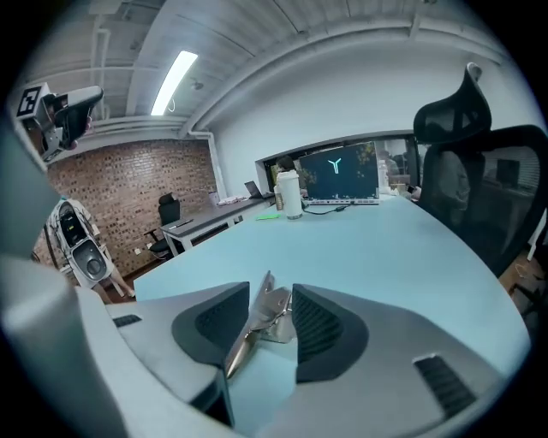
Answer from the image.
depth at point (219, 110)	1.78 meters.
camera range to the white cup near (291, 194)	0.48 meters.
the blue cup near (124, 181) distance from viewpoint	No blue cup visible.
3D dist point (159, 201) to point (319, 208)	2.40 meters.
